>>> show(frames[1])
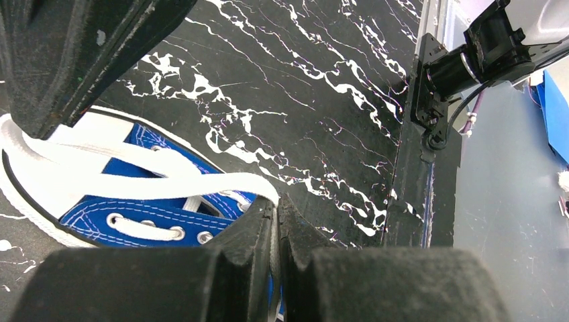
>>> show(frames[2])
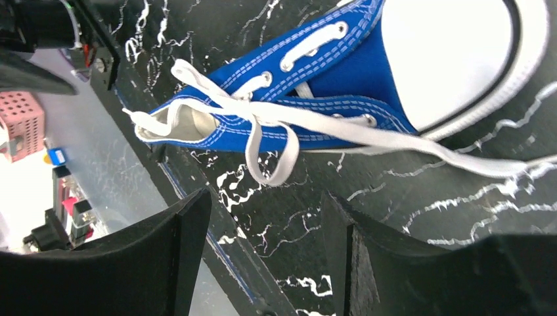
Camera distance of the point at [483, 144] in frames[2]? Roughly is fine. The depth is 16 cm.
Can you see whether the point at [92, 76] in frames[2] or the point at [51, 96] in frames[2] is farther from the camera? It's the point at [51, 96] in frames[2].
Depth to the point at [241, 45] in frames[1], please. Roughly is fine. About 29 cm.
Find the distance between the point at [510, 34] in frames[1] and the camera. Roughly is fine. I'd say 34 cm.
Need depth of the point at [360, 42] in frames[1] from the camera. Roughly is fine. Roughly 40 cm.
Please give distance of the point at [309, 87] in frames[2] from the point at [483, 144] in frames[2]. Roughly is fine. The distance is about 10 cm.
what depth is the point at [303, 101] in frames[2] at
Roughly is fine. About 16 cm.
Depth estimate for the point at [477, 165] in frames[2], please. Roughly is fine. It's roughly 16 cm from the lens.
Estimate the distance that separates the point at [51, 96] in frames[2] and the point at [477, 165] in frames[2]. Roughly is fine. The distance is about 76 cm.
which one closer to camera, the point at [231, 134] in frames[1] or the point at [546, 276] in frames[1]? That would be the point at [231, 134] in frames[1].
